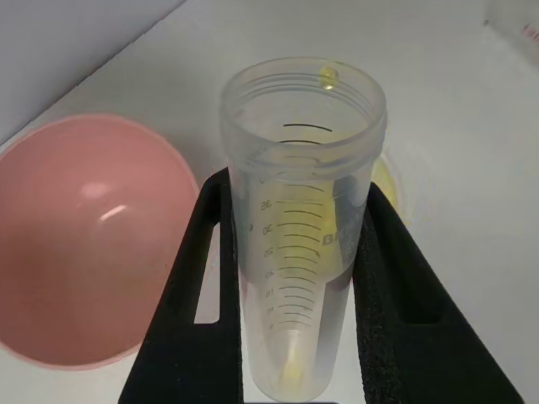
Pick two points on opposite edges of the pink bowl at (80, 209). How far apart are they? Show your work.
Real size: about 14.8 cm
Edges: (20, 356), (120, 117)
Size in pixels = sqrt((120 - 20)^2 + (356 - 117)^2) = 259 px
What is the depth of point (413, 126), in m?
0.338
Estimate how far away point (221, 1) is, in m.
0.378
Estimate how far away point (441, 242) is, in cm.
31.7
